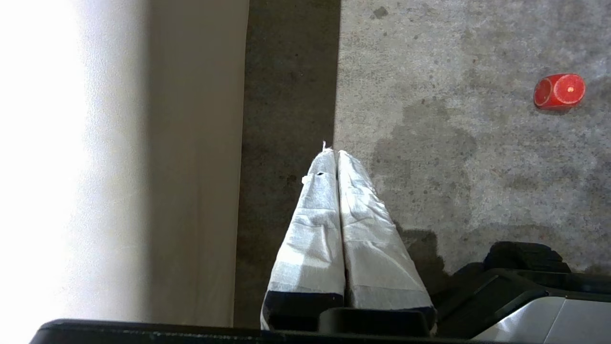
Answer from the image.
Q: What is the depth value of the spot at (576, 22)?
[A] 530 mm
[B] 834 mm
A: [A]
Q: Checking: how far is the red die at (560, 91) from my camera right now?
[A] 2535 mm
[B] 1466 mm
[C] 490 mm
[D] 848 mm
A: [C]
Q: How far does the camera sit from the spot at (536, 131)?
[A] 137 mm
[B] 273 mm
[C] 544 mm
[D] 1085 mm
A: [C]
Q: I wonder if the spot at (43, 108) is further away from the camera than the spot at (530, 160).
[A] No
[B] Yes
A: [A]
